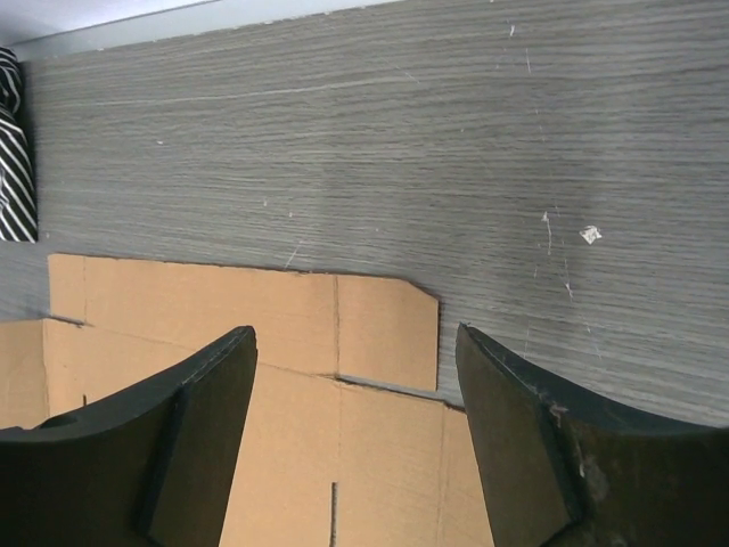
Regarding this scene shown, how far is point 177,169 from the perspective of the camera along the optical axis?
1.015ft

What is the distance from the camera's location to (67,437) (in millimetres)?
59

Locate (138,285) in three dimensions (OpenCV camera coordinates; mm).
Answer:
(-167, 5, 337)

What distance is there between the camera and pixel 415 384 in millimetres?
228

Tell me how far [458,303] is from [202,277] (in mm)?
177

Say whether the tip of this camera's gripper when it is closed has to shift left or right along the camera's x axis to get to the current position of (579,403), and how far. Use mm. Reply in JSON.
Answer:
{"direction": "right", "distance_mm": 42}

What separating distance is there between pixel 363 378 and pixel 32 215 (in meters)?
0.36

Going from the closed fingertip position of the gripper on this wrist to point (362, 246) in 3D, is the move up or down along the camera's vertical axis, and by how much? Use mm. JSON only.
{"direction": "up", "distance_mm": 35}

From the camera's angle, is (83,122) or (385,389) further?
(83,122)

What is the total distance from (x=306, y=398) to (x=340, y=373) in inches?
1.15

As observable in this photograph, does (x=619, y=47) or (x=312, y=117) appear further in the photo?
(x=312, y=117)

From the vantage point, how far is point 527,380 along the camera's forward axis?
0.09m

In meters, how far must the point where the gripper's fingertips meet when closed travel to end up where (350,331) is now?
0.10

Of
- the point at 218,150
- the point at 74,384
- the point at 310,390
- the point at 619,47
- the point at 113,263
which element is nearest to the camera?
the point at 619,47

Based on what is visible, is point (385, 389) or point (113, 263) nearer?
point (385, 389)

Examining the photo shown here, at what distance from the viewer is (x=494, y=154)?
0.20 metres

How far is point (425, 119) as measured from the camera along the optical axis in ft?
0.71

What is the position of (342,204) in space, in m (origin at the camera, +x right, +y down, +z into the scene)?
(-0.009, -0.040, 0.244)

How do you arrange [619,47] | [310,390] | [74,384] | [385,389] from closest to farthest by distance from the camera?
[619,47]
[385,389]
[310,390]
[74,384]

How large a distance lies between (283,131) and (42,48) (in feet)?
0.95

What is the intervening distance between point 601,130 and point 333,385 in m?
0.18

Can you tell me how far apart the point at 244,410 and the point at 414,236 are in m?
0.12

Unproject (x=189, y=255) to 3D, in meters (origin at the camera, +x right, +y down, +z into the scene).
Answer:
(-0.116, -0.016, 0.308)

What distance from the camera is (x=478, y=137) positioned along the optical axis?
0.20 m

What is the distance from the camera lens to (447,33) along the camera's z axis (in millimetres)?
210

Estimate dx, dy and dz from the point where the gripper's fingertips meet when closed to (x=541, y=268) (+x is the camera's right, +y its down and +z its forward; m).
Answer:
(0.082, -0.022, 0.046)

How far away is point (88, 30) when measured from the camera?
0.35 meters
